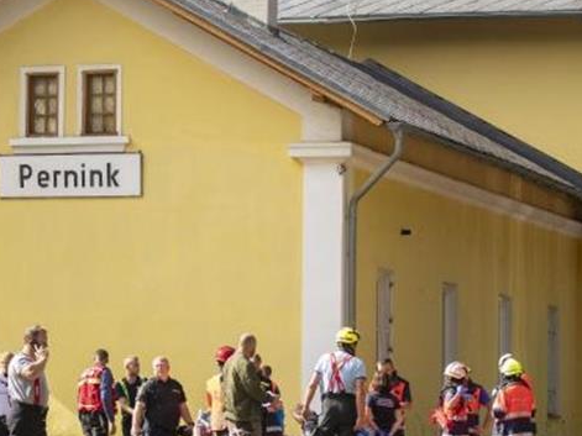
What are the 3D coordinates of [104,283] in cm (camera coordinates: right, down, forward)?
(-210, 74, 2702)

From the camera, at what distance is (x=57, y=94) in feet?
89.7

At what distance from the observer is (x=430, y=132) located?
1039 inches

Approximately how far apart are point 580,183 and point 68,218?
10.3m

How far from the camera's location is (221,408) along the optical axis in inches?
962

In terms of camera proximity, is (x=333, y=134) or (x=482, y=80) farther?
(x=482, y=80)

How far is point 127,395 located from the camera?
81.1 ft

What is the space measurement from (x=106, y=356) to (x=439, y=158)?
19.5 ft

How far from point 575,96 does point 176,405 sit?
44.3ft

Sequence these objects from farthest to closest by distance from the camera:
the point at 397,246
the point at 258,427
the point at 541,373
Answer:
the point at 541,373 > the point at 397,246 > the point at 258,427

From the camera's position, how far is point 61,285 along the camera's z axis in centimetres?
2715

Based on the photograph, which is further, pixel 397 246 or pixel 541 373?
pixel 541 373

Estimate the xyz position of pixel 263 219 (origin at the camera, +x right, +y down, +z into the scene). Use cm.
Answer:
(-30, 1, 2645)

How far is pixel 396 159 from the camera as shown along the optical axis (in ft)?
85.5

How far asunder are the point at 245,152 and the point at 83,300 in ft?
8.29

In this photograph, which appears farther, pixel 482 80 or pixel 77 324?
pixel 482 80

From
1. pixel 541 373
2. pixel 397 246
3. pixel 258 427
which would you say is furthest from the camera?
pixel 541 373

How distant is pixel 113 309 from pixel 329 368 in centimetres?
439

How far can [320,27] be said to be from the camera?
1434 inches

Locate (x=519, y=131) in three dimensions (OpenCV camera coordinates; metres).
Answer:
(3.41, -1.29, 35.73)

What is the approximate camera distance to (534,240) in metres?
34.0

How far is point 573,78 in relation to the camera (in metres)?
35.6

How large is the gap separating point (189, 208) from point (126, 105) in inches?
53.9
